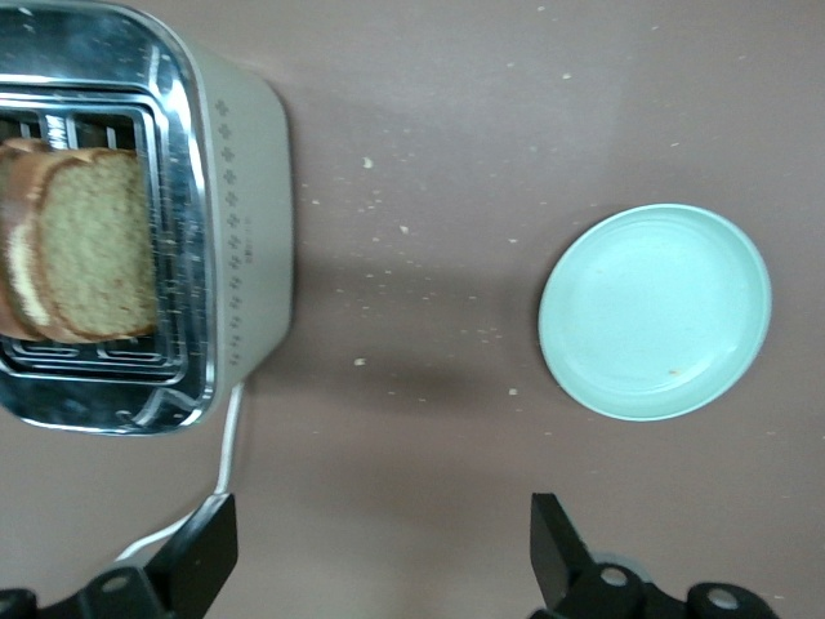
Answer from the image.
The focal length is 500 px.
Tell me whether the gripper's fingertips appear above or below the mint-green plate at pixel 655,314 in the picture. below
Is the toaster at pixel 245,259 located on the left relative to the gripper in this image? yes
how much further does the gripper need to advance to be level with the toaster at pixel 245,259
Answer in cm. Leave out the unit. 17.8
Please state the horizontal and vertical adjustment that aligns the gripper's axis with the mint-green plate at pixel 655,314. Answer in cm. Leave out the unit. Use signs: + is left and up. (-23.0, 3.7)
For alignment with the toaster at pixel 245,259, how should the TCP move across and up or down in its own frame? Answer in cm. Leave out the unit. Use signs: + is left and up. (10.5, 8.4)
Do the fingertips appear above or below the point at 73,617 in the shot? above
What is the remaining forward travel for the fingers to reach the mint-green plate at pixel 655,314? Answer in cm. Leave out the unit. 30.1
